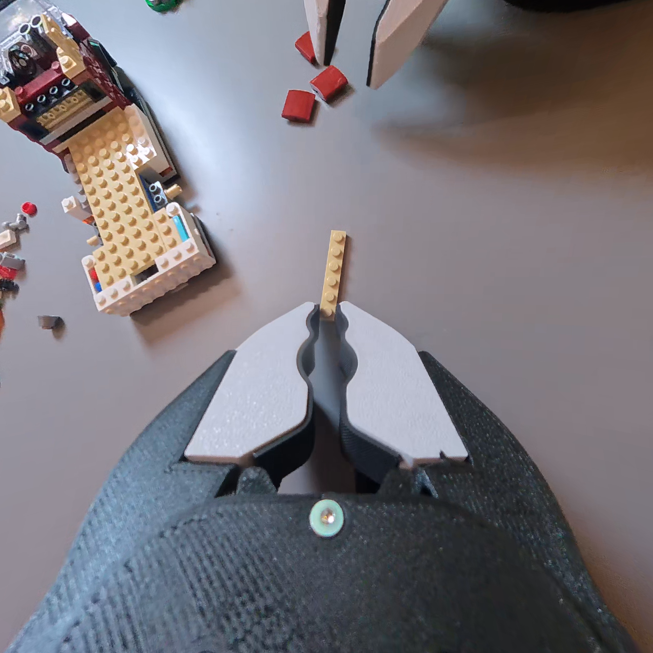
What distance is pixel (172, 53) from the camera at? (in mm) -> 190 millimeters
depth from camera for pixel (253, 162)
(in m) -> 0.169 meters
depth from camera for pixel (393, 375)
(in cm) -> 8.6 centimeters
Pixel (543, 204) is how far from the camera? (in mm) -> 137 millimeters
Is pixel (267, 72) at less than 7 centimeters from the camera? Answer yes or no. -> No
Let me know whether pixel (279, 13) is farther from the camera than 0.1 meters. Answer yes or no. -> Yes
